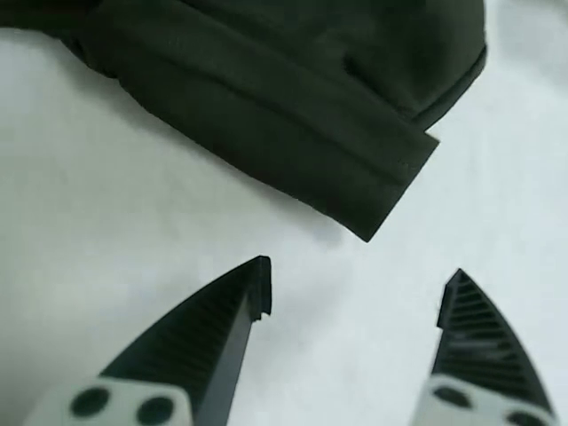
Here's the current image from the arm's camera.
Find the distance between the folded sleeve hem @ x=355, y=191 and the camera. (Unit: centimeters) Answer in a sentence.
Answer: In this image, the depth of the folded sleeve hem @ x=355, y=191 is roughly 13.8 cm.
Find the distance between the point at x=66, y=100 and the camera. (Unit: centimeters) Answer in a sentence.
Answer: In this image, the depth of the point at x=66, y=100 is roughly 15.1 cm.
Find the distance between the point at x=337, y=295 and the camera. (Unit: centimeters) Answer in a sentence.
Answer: In this image, the depth of the point at x=337, y=295 is roughly 16.3 cm.
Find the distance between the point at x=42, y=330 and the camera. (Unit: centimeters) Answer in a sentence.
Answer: In this image, the depth of the point at x=42, y=330 is roughly 15.7 cm.
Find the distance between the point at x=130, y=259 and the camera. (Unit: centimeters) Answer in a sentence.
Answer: In this image, the depth of the point at x=130, y=259 is roughly 15.7 cm.
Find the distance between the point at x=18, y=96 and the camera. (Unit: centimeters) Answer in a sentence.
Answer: In this image, the depth of the point at x=18, y=96 is roughly 15.0 cm.
